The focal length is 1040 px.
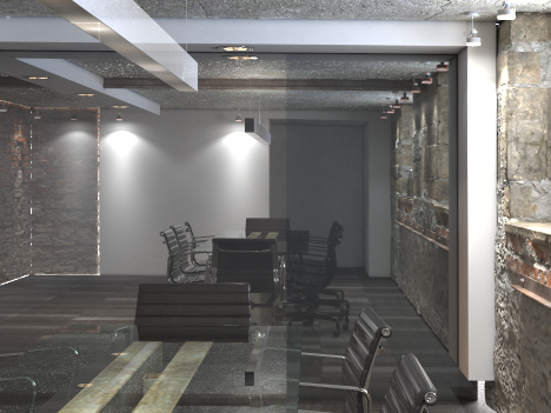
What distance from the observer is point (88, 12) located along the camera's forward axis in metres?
2.12

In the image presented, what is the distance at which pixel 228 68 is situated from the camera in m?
6.07

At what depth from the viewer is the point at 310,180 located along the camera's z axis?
19.8 feet

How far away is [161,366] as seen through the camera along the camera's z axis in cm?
326

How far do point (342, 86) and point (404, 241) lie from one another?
97 centimetres

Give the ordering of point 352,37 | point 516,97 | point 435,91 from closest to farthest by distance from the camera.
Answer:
point 516,97 → point 352,37 → point 435,91

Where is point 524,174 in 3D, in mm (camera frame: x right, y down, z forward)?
(1277, -163, 5299)

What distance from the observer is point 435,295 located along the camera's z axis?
6.04 metres

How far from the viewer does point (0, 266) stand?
20.2 ft

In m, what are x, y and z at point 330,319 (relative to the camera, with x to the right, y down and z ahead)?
(0.32, 0.65, 6.07)

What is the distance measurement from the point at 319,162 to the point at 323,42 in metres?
0.75

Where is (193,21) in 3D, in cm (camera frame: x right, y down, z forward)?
(-44, -100, 566)

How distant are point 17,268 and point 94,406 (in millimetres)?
3606

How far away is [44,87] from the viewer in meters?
6.11

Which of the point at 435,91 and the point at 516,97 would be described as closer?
the point at 516,97

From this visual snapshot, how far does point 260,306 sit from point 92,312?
3.20ft

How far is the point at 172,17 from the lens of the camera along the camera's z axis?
5627 millimetres

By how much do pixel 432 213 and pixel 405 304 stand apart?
548 millimetres

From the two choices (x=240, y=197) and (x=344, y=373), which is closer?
(x=344, y=373)

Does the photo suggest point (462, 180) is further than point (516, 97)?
Yes

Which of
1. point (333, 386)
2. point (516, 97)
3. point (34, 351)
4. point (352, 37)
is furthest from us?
point (352, 37)

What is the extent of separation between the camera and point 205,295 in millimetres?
4458

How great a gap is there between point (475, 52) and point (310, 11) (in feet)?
3.13
